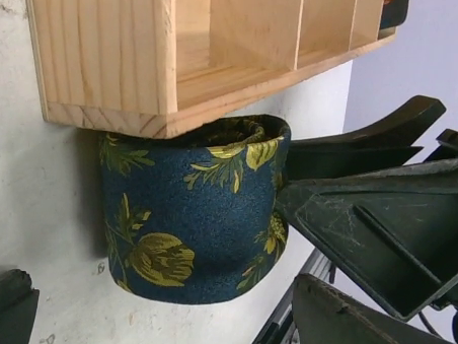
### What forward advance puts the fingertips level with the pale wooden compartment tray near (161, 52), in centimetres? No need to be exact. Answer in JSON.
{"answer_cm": 3}

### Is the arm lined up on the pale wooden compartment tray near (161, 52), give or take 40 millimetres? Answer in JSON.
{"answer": false}

